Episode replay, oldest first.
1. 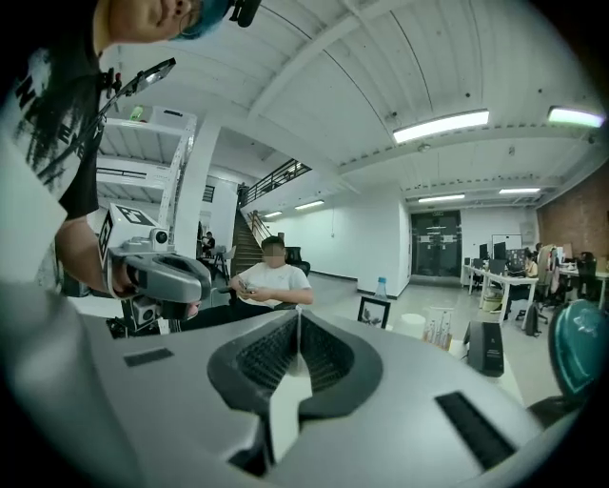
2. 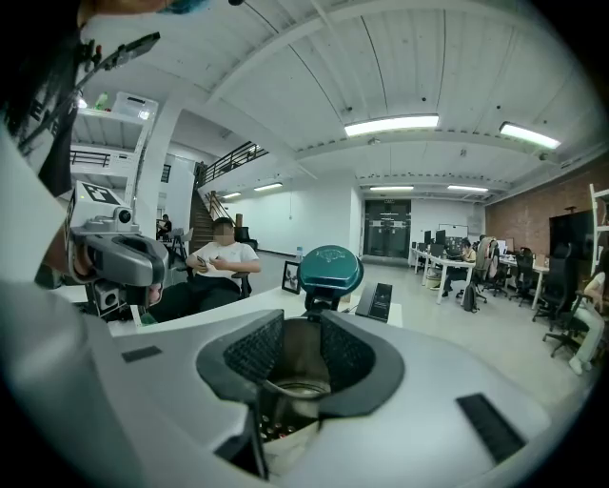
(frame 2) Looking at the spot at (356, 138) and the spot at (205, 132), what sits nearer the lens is the spot at (356, 138).
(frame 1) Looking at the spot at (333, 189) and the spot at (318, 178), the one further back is the spot at (333, 189).
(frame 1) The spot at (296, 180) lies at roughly 3.9 m from the camera.
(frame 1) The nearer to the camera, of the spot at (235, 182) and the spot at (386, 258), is the spot at (386, 258).
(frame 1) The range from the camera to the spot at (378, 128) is 1.7 m.
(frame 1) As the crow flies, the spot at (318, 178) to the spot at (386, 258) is 2.6 m.
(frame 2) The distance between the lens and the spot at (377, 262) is 5.4 m.
